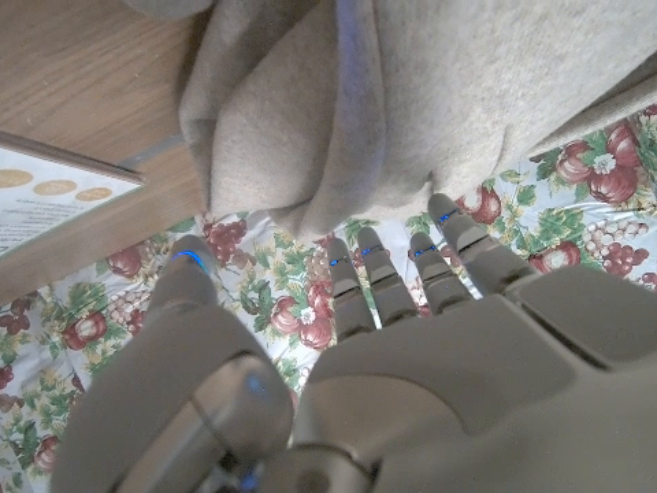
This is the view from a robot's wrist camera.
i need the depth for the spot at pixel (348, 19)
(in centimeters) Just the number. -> 7.6
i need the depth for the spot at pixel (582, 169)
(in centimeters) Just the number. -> 52.8
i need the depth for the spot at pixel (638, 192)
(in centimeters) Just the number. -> 49.8
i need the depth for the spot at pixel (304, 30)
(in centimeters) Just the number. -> 12.4
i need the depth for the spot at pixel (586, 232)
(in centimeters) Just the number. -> 53.3
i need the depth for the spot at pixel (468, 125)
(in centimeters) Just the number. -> 13.5
